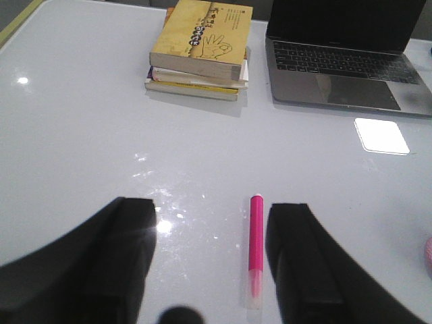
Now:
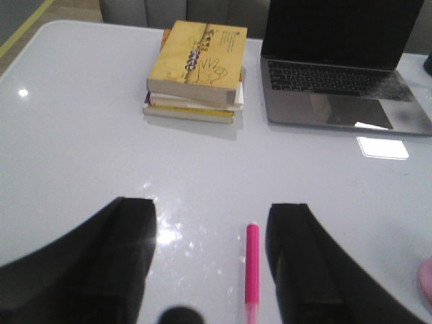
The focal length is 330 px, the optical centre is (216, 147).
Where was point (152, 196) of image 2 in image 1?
[154, 168]
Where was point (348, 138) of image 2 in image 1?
[354, 119]
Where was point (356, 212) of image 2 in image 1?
[362, 189]
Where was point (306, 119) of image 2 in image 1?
[312, 98]
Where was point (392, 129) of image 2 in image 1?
[400, 110]
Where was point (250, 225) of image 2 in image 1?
[254, 196]
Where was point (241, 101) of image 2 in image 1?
[246, 78]
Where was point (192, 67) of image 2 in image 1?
[196, 43]
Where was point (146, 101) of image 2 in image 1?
[148, 76]
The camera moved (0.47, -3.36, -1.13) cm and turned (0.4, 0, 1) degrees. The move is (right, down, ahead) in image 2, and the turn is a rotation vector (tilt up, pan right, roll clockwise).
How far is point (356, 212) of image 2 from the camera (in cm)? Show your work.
Match in image 1: (362, 189)
Lens distortion: small
Without the rotation = (362, 189) rotated by (-0.4, 0, -1) degrees = (363, 189)
Shift in y = 189 - 212 = -23 px
Pixels from centre = 189 - 147 = 42 px
Depth = (focal length · move down - pixels from centre · move ahead) / shift = (330 · (-3.36) - 42 · (-1.13)) / (-23) = (-1108.8 - (-47.46)) / (-23) = -1061.34 / (-23) = 46.1 cm
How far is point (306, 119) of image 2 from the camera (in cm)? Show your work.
Match in image 1: (312, 98)
Lens distortion: small
Without the rotation = (312, 98) rotated by (-0.4, 0, -1) degrees = (311, 99)
Shift in y = 99 - 119 = -20 px
Pixels from centre = 99 - 147 = -48 px
Depth = (focal length · move down - pixels from centre · move ahead) / shift = (330 · (-3.36) - (-48) · (-1.13)) / (-20) = (-1108.8 - 54.24) / (-20) = -1163.04 / (-20) = 58.2 cm
